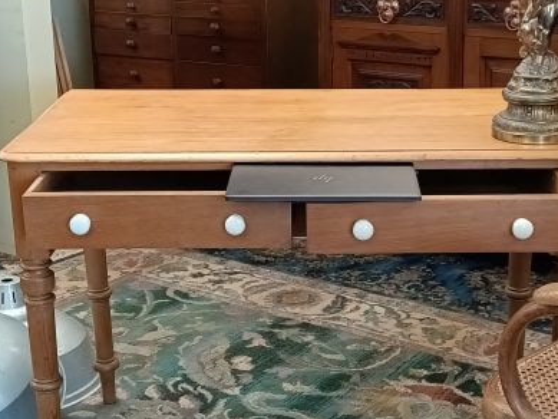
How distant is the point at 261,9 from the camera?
14.1ft

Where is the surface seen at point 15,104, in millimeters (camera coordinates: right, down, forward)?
(-955, -381, 3813)

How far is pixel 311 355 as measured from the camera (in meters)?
2.98

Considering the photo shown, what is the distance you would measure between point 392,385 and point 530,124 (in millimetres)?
1063

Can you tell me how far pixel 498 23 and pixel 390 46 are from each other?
0.41 metres

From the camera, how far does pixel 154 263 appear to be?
3.75m

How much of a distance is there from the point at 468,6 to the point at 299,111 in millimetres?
1377

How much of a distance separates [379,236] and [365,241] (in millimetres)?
28

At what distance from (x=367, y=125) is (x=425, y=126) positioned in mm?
119

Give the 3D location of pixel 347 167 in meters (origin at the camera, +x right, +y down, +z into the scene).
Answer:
(0.13, -0.08, 1.94)

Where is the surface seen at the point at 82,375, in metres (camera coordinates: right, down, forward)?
(-0.52, 0.44, 2.77)

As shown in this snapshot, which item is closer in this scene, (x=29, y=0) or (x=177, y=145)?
(x=177, y=145)

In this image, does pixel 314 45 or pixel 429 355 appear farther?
pixel 314 45

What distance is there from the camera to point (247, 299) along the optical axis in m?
3.41

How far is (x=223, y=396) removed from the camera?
9.03ft

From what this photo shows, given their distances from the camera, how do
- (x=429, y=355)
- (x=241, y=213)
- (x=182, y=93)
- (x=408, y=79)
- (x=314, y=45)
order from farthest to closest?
(x=314, y=45), (x=408, y=79), (x=429, y=355), (x=182, y=93), (x=241, y=213)

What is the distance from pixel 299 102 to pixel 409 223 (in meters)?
0.59

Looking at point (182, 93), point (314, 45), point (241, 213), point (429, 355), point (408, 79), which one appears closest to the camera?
point (241, 213)

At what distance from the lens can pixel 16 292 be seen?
2.86 m

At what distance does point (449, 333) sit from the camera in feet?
10.2

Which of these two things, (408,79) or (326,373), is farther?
(408,79)

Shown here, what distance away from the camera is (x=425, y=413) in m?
2.62

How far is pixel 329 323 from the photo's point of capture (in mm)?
3206
